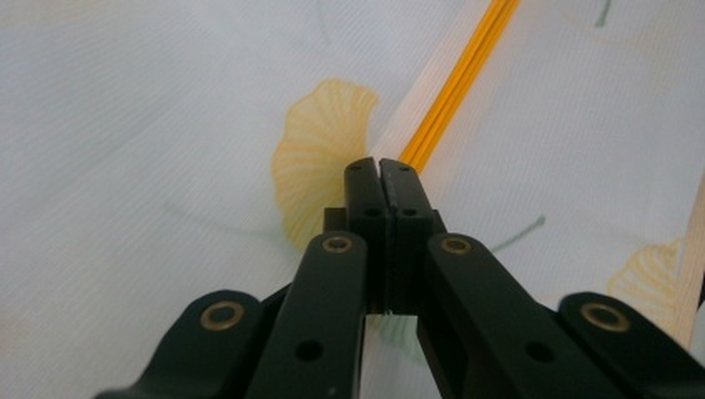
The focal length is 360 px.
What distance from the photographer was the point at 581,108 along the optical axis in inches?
5.66

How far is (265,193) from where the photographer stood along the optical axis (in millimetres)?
110

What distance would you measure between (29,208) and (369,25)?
4.79 inches

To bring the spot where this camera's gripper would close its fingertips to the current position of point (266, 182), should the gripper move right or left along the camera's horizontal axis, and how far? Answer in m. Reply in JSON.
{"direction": "left", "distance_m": 0.031}

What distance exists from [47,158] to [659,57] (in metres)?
0.240

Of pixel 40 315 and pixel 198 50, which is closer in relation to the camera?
pixel 40 315

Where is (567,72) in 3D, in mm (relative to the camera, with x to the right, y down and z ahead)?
(88, -53, 147)

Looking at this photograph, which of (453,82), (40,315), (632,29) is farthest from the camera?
(632,29)

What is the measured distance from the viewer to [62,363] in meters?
0.089

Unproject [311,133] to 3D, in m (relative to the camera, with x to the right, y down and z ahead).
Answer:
(-0.013, -0.022, 0.118)

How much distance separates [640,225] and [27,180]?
20.2cm

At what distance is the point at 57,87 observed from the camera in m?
0.107

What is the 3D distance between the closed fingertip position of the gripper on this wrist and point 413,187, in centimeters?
2.1

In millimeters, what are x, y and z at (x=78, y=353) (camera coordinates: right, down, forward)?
(-69, 38, 90)

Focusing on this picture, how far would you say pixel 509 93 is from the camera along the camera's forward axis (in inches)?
5.45

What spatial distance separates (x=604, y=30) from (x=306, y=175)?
0.150 meters

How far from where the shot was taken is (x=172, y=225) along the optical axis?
102 mm

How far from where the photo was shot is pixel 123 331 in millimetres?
93

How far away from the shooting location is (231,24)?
123 millimetres

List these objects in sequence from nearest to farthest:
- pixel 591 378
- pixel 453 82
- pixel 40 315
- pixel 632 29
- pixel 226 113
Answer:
pixel 591 378 < pixel 40 315 < pixel 226 113 < pixel 453 82 < pixel 632 29

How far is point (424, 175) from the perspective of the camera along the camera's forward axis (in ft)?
0.398

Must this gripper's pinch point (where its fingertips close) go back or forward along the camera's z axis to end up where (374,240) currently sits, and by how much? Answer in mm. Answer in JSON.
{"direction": "back", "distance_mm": 28}

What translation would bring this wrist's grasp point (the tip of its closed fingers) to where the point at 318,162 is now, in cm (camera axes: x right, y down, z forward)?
(-1.6, -0.7, 0.8)

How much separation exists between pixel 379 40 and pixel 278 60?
0.039 m

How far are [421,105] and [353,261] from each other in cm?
8.0

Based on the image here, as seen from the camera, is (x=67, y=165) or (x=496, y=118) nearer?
(x=67, y=165)

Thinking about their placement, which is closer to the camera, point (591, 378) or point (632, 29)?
point (591, 378)
